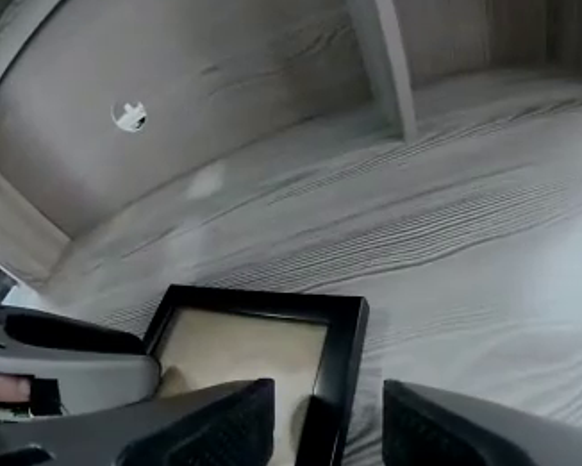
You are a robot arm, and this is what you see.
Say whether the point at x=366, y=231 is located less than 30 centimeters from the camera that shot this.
Yep.

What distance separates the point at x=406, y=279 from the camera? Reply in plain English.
By my estimate, the point at x=406, y=279 is 13.3 centimeters from the camera.

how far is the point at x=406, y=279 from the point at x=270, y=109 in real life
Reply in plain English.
Measured in 3D, the distance from the point at x=270, y=109 to the point at x=406, y=279 is 27.6 centimeters.

